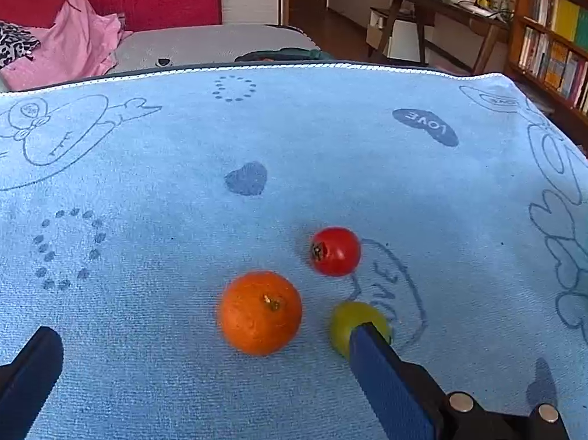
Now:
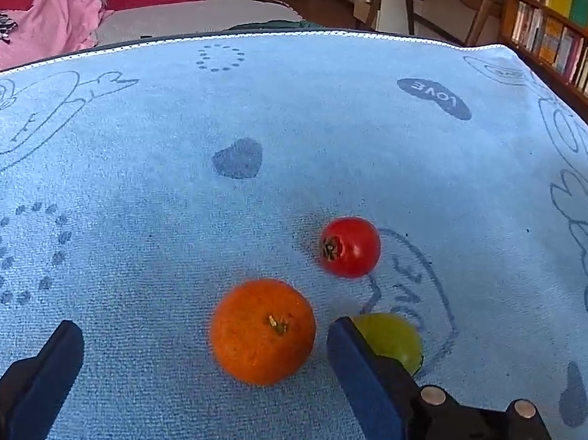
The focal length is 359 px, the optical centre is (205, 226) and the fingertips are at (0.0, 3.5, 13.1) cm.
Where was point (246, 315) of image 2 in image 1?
[246, 295]
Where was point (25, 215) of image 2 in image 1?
[65, 219]
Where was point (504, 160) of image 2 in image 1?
[486, 182]
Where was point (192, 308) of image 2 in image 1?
[205, 296]
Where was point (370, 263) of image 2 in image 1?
[352, 264]
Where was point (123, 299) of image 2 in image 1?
[149, 287]
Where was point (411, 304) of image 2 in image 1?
[387, 300]
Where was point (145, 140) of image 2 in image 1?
[168, 160]
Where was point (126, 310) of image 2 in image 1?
[151, 296]
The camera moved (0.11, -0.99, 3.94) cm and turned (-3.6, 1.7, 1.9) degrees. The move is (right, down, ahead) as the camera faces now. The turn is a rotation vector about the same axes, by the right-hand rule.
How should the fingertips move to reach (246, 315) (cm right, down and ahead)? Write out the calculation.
Match in image 1: (246, 295)
Lens distortion: small
Without the rotation = (246, 295) rotated by (3.6, -1.7, -1.9) degrees = (237, 270)
Shift in y = 270 − 315 = -45 px
Pixels from centre = 270 − 226 = 44 px
Depth = (focal length × move down − pixels from centre × move ahead) ÷ shift = (359 × (-0.99) − 44 × 3.94) ÷ (-45) = (-355.41 − 173.36) ÷ (-45) = -528.77 ÷ (-45) = 11.8 cm
Right of the camera = (x − centre x) × depth ÷ focal length = (246 − 205) × 11.8 ÷ 359 = 1.3 cm
Down from the camera = (y − centre y) × depth ÷ focal length = (315 − 226) × 11.8 ÷ 359 = 2.9 cm
From the fingertips = (right, down, depth) − fingertips = (1.3, 2.9, 11.8) − (0.0, 3.5, 13.1) = (1.3, -0.6, -1.3) cm
Between the fingers? yes
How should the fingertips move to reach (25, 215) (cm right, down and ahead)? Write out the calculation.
Match in image 1: (65, 219)
Lens distortion: too large to triangulate
Depth by eye ≈ 18.9 cm
Right of the camera ≈ -10.4 cm
Down from the camera ≈ -0.6 cm
From the fingertips = (right, down, depth) − fingertips = (-10.4, -0.6, 18.9) − (0.0, 3.5, 13.1) = (-10.4, -4.1, 5.8) cm
Between the fingers? no
